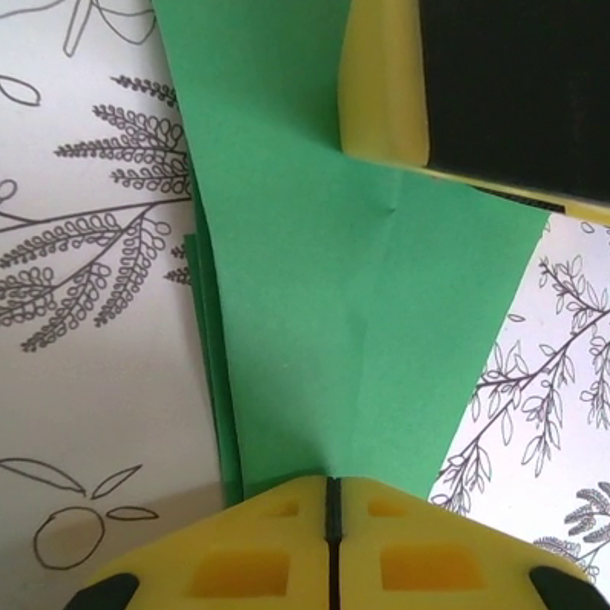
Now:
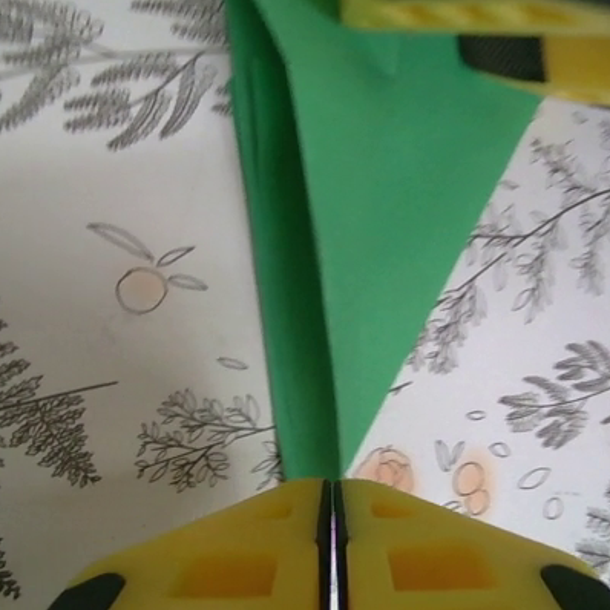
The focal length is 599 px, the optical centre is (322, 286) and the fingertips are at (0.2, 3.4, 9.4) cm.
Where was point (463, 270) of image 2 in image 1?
[468, 428]
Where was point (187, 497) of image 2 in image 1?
out of view
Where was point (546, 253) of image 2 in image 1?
[554, 391]
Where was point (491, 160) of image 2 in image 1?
[499, 292]
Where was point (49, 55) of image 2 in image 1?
out of view
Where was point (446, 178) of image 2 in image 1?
[449, 323]
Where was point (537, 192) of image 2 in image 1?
[545, 321]
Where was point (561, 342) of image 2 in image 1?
[572, 490]
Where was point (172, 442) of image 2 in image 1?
out of view
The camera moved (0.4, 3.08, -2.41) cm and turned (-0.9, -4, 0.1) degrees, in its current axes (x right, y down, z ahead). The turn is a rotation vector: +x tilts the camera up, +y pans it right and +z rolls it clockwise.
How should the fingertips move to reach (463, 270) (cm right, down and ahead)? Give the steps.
Match in image 1: (468, 428)
Lens distortion: small
With the camera's turn undone = (468, 428) rotated by (0.9, 4, -0.1) degrees = (513, 421)
Parallax in y = 421 − 270 = 151 px
Pixels from centre = 421 − 286 = 135 px
Depth = (focal length × move down − pixels from centre × move ahead) ÷ parallax = (599 × 3.08 − 135 × (-2.41)) ÷ 151 = (1844.92 − (-325.35)) ÷ 151 = 2170.27 ÷ 151 = 14.4 cm
Right of the camera = (x − centre x) × depth ÷ focal length = (463 − 322) × 14.4 ÷ 599 = 3.4 cm
Down from the camera = (y − centre y) × depth ÷ focal length = (270 − 286) × 14.4 ÷ 599 = -0.4 cm
Offset = (right, down, depth) − fingertips = (3.4, -0.4, 14.4) − (0.2, 3.4, 9.4) = (3.2, -3.8, 5.0) cm
Between the fingers? no
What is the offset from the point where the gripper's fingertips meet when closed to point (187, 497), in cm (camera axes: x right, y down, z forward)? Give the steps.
Match in image 1: out of view, so can't triangulate
Depth ≈ 10.6 cm
Right of the camera = (x − centre x) × depth ÷ focal length = (187 − 322) × 10.6 ÷ 599 = -2.4 cm
Down from the camera = (y − centre y) × depth ÷ focal length = (497 − 286) × 10.6 ÷ 599 = 3.7 cm
Offset = (right, down, depth) − fingertips = (-2.4, 3.7, 10.6) − (0.2, 3.4, 9.4) = (-2.6, 0.3, 1.2) cm
Between the fingers? maybe
